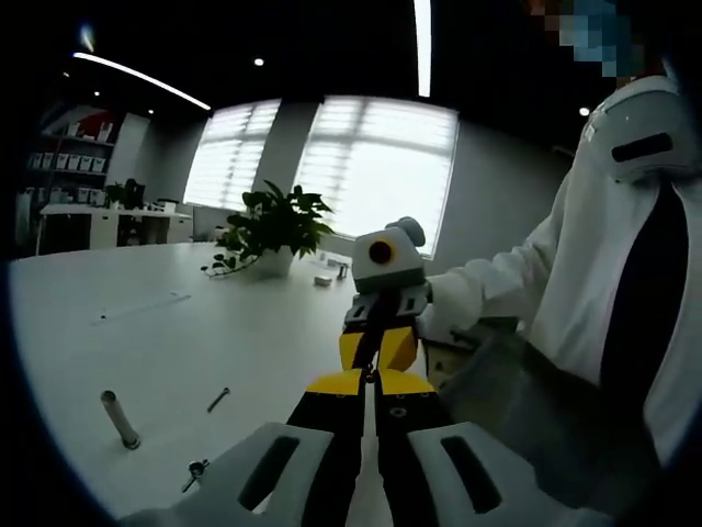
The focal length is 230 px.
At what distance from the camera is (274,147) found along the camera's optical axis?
2.633 metres

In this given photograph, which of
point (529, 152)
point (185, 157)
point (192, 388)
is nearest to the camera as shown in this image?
point (192, 388)

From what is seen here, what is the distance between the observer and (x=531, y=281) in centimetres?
29.7

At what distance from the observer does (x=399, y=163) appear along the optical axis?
7.898 ft

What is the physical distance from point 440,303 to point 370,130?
8.936ft

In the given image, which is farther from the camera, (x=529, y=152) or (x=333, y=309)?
(x=529, y=152)

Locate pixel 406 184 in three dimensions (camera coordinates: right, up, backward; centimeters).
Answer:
(45.1, 90.9, -242.0)

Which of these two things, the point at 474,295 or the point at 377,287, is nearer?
the point at 377,287

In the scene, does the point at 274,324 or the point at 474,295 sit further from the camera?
the point at 274,324

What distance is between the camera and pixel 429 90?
2.030 metres

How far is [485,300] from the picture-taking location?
0.300 meters

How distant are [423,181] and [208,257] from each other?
2217mm

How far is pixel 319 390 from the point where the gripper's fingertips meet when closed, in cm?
3.9

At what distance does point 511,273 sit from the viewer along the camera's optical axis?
0.304 m

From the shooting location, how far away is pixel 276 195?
830 mm

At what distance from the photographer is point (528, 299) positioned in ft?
0.977

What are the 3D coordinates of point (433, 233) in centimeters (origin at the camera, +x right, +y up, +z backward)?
(73.8, 37.1, -241.5)

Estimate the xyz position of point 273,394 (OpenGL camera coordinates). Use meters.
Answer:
(-0.126, -0.174, -0.267)

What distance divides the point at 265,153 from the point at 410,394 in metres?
3.329

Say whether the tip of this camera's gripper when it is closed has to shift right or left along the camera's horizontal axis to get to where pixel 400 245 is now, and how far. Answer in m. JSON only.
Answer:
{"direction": "right", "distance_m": 0.033}

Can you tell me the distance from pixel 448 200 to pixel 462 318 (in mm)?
2279

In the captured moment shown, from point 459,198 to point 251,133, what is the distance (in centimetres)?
308.0

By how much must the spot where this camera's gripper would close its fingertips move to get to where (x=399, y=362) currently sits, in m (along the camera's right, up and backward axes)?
(0.020, -0.006, -0.033)

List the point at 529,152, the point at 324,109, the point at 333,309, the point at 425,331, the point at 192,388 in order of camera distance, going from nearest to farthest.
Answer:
the point at 425,331, the point at 192,388, the point at 333,309, the point at 529,152, the point at 324,109

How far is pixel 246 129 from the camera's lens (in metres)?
2.827

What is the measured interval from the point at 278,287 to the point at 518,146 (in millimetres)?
2880

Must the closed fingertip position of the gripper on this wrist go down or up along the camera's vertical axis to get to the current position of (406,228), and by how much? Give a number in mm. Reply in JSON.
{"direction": "up", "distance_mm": 102}
